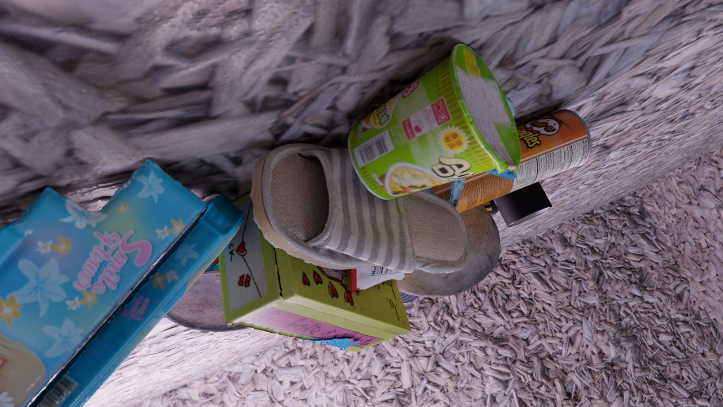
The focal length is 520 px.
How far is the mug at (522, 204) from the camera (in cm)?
87.6
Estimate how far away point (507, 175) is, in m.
0.531
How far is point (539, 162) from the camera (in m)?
0.589
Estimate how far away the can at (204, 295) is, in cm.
56.7
